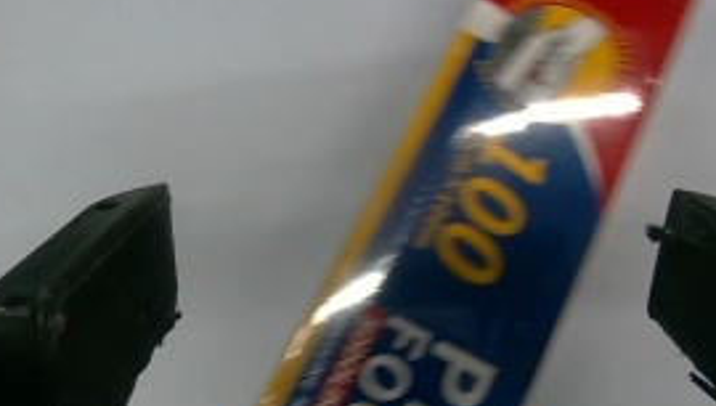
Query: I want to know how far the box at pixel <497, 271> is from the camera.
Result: Around 5.2 inches.
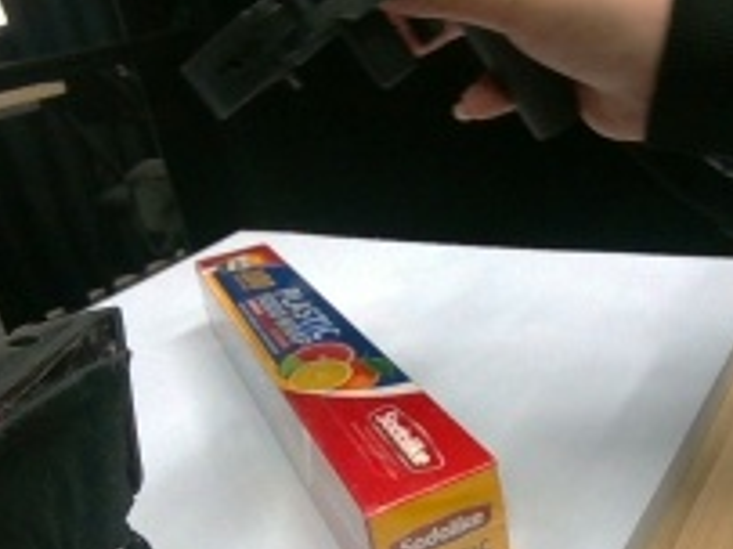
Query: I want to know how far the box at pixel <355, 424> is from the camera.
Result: Around 12.5 inches.
